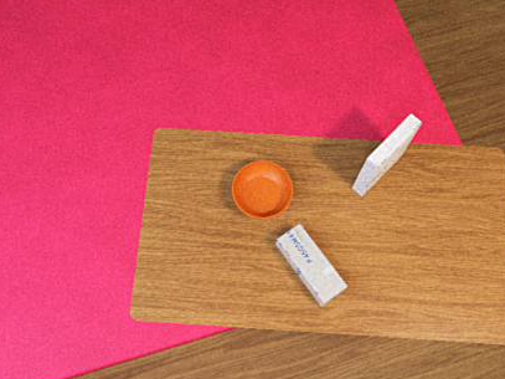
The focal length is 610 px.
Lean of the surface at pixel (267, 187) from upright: 90°
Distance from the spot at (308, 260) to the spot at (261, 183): 149 mm
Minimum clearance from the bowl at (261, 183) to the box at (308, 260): 30 mm
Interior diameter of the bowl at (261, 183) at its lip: 91 mm
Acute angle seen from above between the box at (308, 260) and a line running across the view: 55°
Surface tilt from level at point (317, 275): 0°
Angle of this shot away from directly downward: 20°
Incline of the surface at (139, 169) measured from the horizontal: 0°
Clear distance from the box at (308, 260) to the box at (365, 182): 113 mm
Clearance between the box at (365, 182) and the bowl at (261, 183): 99 mm
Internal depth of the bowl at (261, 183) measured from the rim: 24 mm
